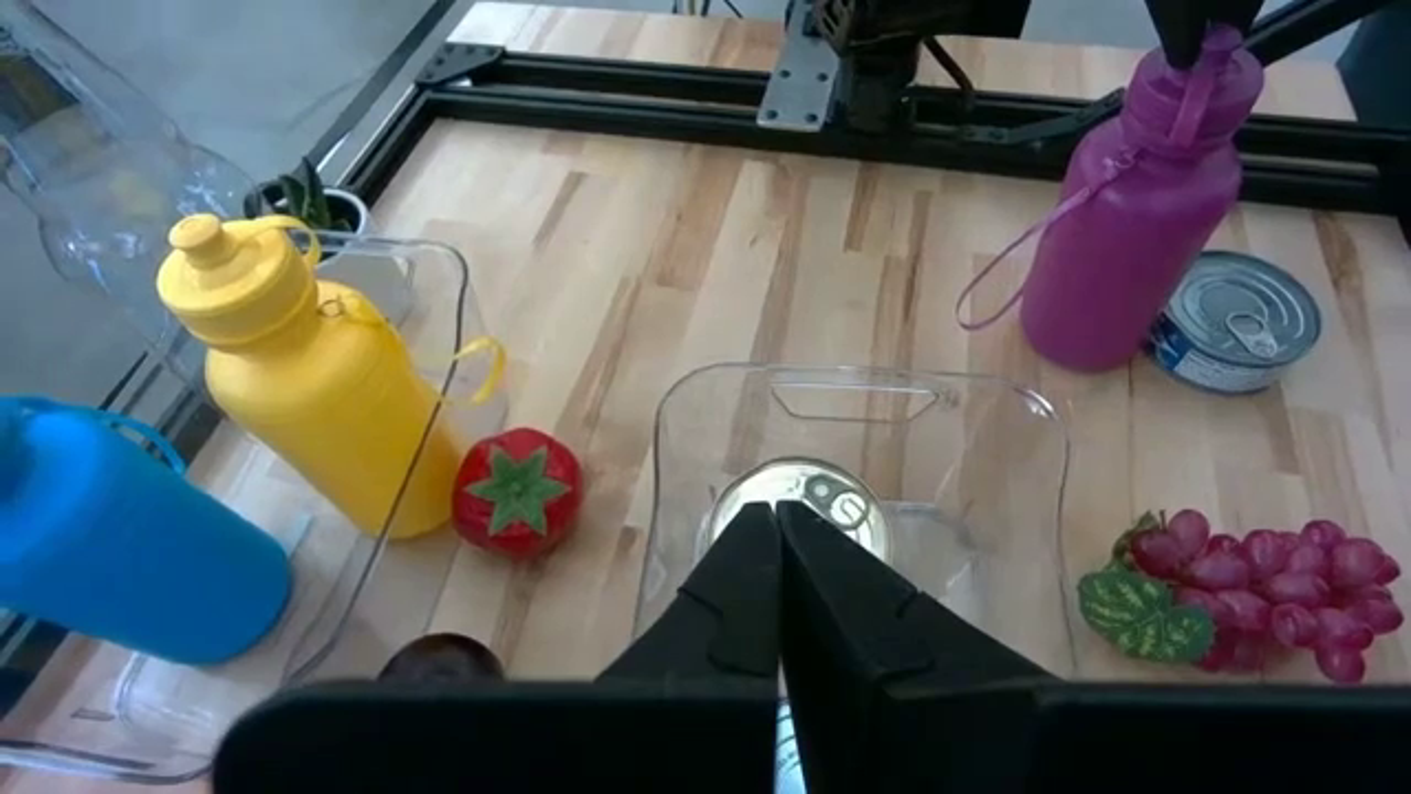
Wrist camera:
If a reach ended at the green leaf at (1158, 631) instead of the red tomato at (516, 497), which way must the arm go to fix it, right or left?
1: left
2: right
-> 1: left
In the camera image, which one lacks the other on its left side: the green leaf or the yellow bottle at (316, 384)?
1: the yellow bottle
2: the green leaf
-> 1: the yellow bottle
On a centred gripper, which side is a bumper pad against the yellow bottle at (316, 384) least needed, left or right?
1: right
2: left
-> 1: right
